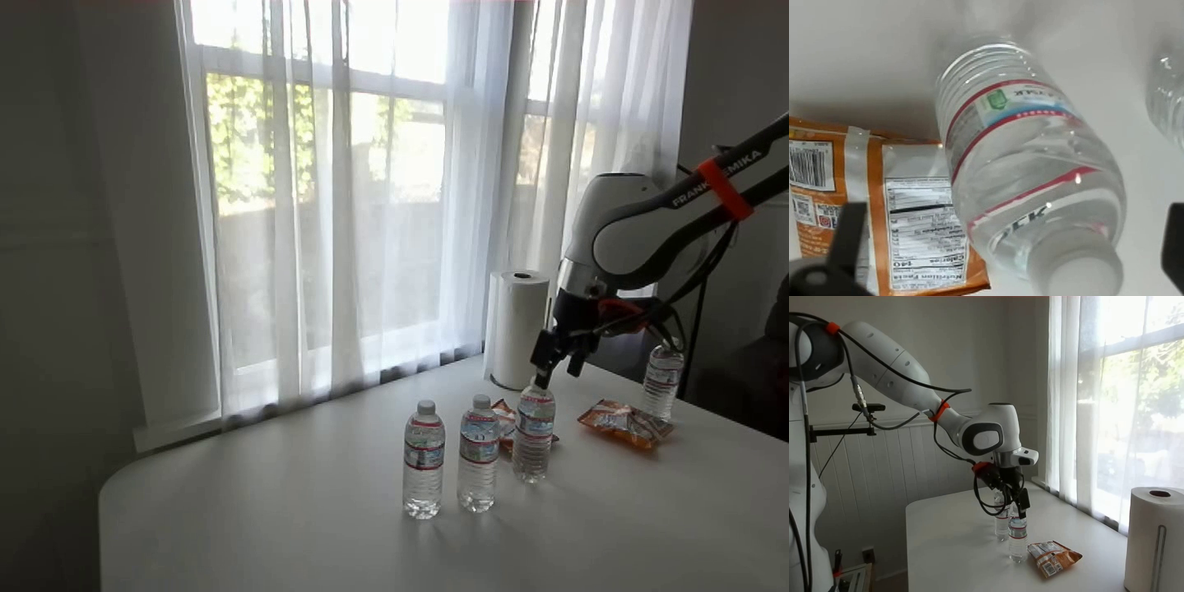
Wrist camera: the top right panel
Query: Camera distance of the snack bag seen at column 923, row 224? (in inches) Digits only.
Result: 14
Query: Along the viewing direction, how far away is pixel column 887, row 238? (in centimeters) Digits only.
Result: 35
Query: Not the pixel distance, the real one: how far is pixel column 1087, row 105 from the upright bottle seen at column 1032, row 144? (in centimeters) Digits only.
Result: 17
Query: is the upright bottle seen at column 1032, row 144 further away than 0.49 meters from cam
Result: no
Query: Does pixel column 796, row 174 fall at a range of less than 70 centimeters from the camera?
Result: yes
